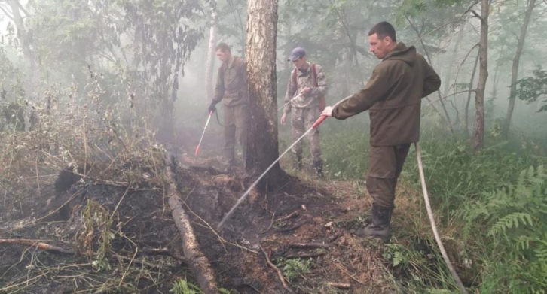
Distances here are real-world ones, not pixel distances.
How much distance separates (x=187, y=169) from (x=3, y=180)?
2576 millimetres

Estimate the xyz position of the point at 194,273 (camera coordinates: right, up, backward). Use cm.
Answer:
(-73, -116, -275)

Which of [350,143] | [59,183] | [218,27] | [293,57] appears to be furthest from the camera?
[218,27]

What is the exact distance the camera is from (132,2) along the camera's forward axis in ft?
30.0

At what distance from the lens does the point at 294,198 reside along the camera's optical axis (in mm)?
4340

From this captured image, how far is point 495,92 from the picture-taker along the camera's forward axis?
50.0 ft

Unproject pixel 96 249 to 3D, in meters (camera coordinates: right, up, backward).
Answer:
(-1.79, -1.03, -3.02)

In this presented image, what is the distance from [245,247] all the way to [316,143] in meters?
3.11

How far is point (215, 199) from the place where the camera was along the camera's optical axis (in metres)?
4.32

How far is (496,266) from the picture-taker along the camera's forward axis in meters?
2.44

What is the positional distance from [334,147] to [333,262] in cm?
470

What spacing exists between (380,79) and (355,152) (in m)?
3.51

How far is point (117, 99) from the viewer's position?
966 centimetres

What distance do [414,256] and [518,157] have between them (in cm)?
376

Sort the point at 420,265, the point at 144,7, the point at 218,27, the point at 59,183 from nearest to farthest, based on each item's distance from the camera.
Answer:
1. the point at 420,265
2. the point at 59,183
3. the point at 144,7
4. the point at 218,27

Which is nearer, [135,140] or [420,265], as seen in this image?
[420,265]

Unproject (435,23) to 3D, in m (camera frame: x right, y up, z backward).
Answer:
(5.20, 3.96, -9.59)

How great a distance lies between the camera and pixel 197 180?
195 inches

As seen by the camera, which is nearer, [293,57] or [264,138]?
[264,138]

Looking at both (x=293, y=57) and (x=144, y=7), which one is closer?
(x=293, y=57)

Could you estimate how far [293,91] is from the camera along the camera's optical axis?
6.16 meters

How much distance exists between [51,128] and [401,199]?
5.00 meters

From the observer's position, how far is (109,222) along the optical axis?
9.11 feet
